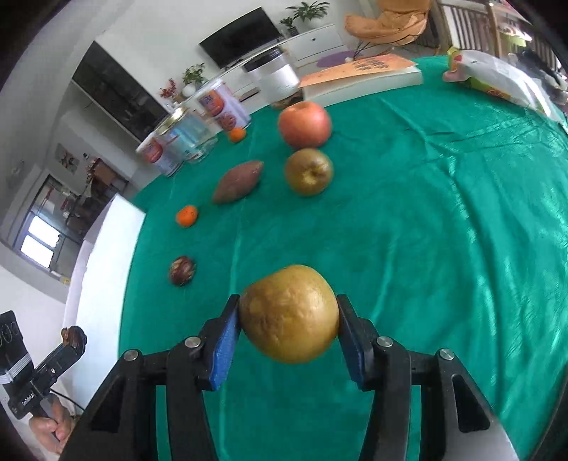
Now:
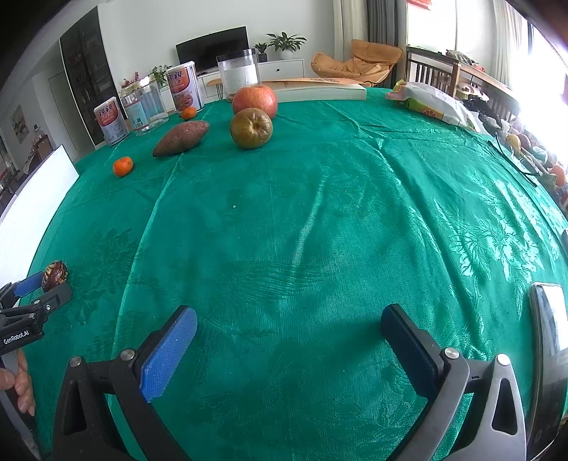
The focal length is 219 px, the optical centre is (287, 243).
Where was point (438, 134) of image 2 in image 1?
[510, 129]
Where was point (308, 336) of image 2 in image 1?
[366, 411]
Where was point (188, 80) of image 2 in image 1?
[222, 101]
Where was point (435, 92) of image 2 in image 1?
[494, 63]
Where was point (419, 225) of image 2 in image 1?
[482, 303]
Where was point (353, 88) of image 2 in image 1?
[405, 72]
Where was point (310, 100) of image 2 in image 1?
[362, 96]
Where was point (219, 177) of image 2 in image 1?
[287, 241]
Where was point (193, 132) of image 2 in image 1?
[247, 179]
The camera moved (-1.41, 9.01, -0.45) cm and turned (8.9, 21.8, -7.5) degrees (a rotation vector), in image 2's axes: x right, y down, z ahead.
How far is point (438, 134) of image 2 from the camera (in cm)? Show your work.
Match in image 1: (510, 129)
Lens distortion: too large to triangulate
Depth ≈ 24.8 cm
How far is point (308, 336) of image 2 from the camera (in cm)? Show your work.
Match in image 1: (366, 411)
Lens distortion: too large to triangulate
Depth ≈ 10.7 cm
